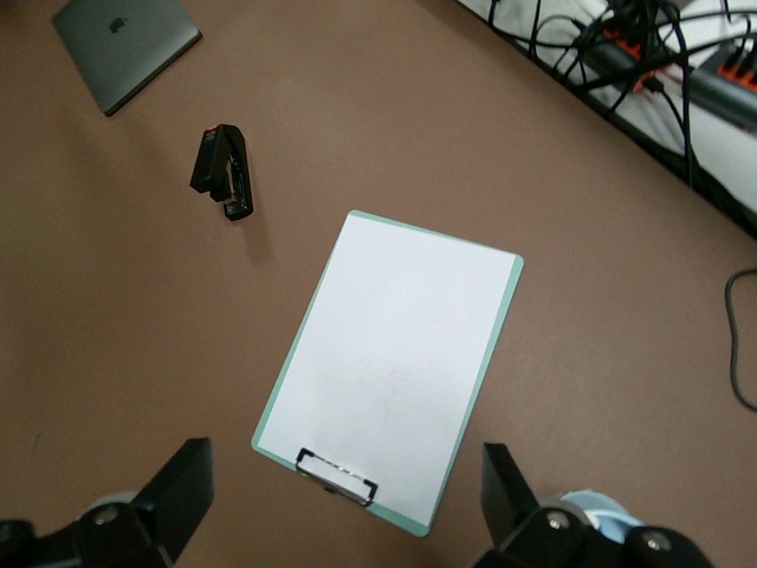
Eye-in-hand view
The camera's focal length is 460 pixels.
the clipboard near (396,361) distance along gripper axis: 33.7cm.
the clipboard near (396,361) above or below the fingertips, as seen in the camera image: Above.
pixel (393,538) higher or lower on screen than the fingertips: Lower.
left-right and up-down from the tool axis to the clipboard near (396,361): Right: 3.1cm; down: 6.3cm.
